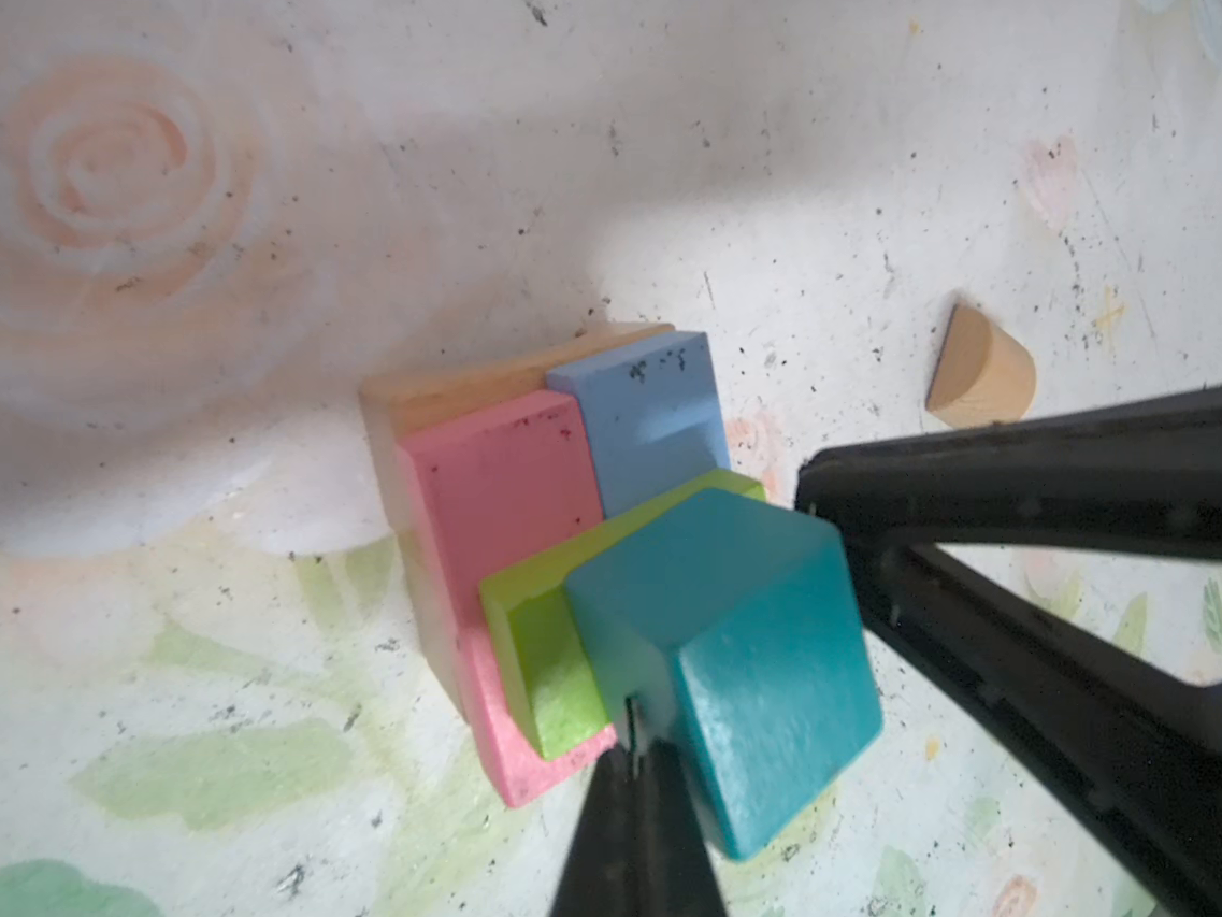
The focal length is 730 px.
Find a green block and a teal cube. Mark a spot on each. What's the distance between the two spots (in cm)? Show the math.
Green block: at (547, 674), depth ~ 10.8 cm
Teal cube: at (712, 606), depth ~ 8.9 cm
Gap across the image ~ 2.7 cm
Depth gap = 10.8 - 8.9 = 1.9 cm
Distance = sqrt(gap across the image**2 + depth gap**2) = sqrt(2.7**2 + 1.9**2) = 3.3 cm
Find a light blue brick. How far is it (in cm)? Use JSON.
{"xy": [640, 387], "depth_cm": 12.8}
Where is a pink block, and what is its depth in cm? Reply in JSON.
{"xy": [504, 495], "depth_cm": 11.7}
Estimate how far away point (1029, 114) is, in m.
0.257
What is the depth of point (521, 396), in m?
0.129
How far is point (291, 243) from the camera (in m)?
0.139
